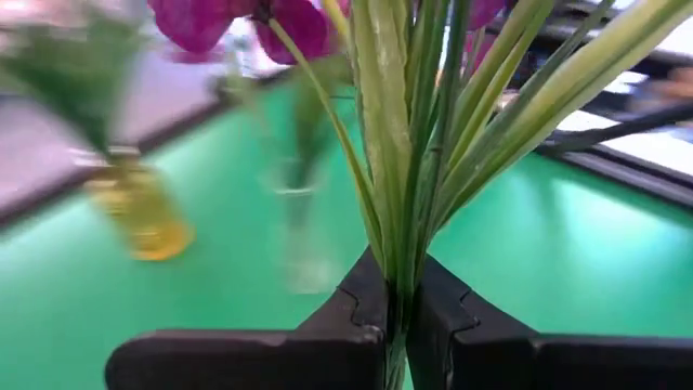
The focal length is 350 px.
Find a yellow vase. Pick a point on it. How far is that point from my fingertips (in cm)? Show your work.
Where the fingertips would meet: at (382, 260), depth: about 11.0 cm
Yellow vase: at (126, 187), depth: about 33.2 cm
Ahead = object depth - fingertip depth = 33.2 - 11.0 = 22.2 cm
Right of the fingertips: about -22.4 cm
Down from the fingertips: about -2.9 cm
Straight-line distance = sqrt(ahead^2 + right^2 + down^2) = sqrt(22.2^2 + (-22.4)^2 + (-2.9)^2) = 31.7 cm
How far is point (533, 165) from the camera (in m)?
0.516
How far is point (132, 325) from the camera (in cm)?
34.0
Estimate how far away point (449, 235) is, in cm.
42.1
